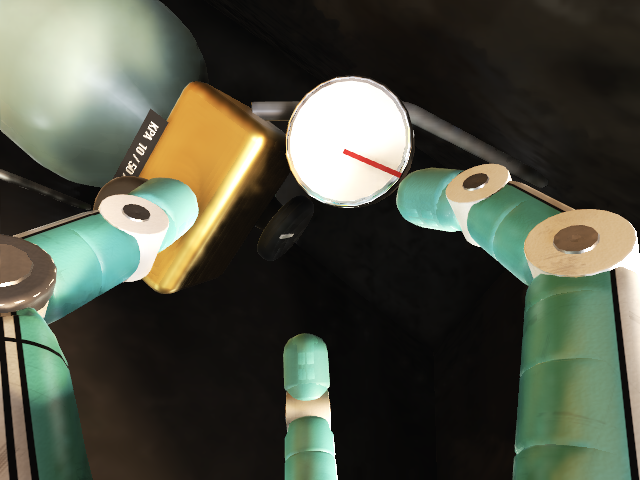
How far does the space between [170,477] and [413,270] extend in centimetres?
51.9

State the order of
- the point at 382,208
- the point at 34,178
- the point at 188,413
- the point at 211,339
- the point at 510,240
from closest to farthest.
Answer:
the point at 510,240
the point at 188,413
the point at 211,339
the point at 34,178
the point at 382,208

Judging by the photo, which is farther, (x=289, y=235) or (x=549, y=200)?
(x=289, y=235)

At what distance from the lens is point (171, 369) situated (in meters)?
0.272

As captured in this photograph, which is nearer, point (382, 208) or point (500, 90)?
point (500, 90)

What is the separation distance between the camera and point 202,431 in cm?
24.4

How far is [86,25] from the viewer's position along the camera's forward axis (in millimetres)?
211

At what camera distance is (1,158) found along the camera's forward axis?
14.38 inches

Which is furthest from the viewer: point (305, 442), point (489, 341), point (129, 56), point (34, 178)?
point (489, 341)

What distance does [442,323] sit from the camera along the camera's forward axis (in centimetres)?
65.5

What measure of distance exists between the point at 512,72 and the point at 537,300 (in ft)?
0.450

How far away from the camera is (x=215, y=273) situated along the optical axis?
0.228 meters

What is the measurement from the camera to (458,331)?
2.010 feet

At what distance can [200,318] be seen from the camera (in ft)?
1.124

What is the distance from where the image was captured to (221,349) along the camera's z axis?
32.4 centimetres

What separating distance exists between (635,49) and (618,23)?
0.034ft

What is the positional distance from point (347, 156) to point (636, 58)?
0.096 meters

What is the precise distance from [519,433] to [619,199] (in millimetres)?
230

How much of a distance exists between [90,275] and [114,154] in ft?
0.615

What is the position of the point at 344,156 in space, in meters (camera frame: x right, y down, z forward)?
(0.010, -0.035, 0.164)

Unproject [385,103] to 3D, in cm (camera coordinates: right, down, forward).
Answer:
(2.7, -5.6, 15.8)

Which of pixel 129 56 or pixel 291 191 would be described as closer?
pixel 129 56

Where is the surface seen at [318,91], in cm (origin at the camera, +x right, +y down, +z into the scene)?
(-0.1, -6.3, 16.5)
